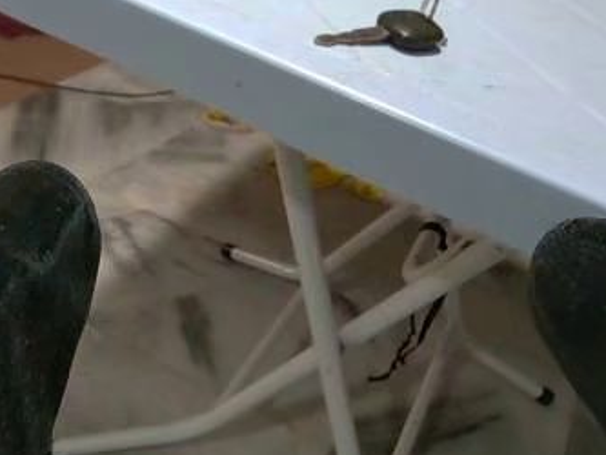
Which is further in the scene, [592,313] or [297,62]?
[297,62]

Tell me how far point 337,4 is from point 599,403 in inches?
14.62

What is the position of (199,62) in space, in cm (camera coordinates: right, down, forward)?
(-5.4, -8.6, 37.8)

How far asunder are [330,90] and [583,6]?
29.0cm

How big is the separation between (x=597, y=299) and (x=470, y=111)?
0.931ft

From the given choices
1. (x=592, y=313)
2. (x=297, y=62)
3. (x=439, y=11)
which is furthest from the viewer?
(x=439, y=11)

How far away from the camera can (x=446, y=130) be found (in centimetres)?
34.4

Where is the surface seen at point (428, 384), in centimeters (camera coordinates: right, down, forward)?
(16.2, 20.2, 97.7)

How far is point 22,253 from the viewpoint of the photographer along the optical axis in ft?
0.251

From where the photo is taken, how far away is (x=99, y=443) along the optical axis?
0.922m

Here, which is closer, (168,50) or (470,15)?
(168,50)

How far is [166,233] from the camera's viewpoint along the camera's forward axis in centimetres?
127.6

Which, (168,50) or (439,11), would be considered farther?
(439,11)

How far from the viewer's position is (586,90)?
0.419m

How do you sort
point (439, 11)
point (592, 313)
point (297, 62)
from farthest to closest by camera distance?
point (439, 11), point (297, 62), point (592, 313)

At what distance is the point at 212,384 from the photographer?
41.85 inches

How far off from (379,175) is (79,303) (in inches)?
11.02

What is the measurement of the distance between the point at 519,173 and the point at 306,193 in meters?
0.311

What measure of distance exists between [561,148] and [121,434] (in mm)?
723

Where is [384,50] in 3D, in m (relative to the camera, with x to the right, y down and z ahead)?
(0.044, -0.097, 0.398)

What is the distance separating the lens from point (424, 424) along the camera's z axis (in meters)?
1.109

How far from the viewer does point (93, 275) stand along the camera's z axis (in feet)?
0.337

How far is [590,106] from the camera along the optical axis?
402mm
